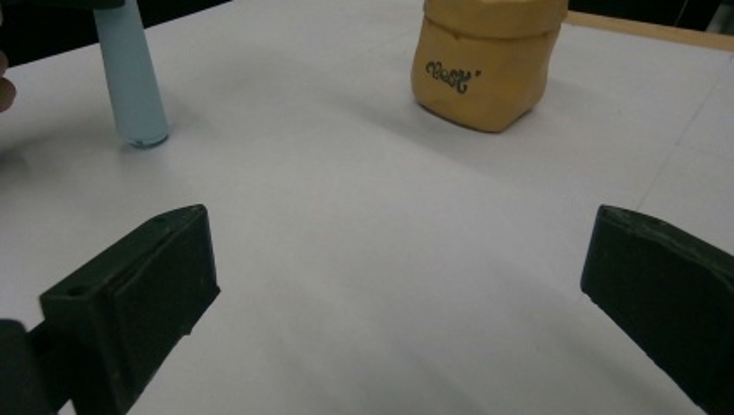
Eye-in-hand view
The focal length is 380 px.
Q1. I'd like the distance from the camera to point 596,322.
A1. around 140 millimeters

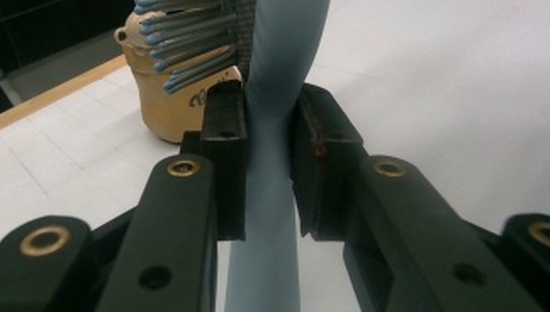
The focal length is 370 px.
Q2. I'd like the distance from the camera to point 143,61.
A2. around 238 millimeters

